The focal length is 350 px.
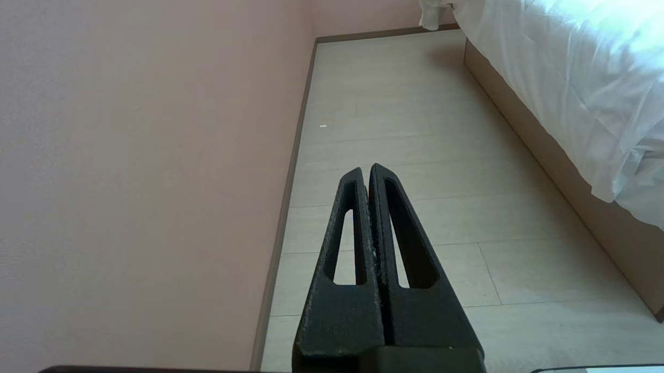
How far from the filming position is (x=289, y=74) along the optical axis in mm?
1368

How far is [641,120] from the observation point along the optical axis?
51.2cm

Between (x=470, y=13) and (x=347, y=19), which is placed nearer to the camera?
(x=470, y=13)

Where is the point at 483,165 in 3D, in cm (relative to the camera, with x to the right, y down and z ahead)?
(52.3, -7.1, 121.1)

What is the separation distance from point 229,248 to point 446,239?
602 millimetres

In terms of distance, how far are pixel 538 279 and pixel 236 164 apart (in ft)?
2.51

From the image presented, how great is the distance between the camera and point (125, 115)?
39.6 cm

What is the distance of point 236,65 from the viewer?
785 millimetres

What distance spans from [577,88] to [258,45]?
2.496ft

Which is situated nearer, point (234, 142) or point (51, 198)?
point (51, 198)

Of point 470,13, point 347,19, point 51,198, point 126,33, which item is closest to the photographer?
point 51,198

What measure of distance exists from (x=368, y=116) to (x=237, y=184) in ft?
3.14

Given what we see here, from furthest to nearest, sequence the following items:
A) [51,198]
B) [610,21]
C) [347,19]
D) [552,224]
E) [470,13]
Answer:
1. [347,19]
2. [470,13]
3. [552,224]
4. [610,21]
5. [51,198]

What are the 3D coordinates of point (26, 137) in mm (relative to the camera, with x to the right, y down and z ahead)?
(-237, -38, 275)

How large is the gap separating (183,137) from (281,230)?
1.815 ft

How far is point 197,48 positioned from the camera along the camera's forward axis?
23.38 inches

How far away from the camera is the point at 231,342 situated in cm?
63.7

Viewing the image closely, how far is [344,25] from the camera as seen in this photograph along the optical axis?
240.0 centimetres

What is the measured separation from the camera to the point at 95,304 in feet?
1.08

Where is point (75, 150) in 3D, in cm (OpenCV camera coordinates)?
(-23.3, -3.3, 32.2)

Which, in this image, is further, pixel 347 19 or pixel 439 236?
pixel 347 19

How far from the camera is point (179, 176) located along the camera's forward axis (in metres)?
0.50

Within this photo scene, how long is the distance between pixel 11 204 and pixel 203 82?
0.40m
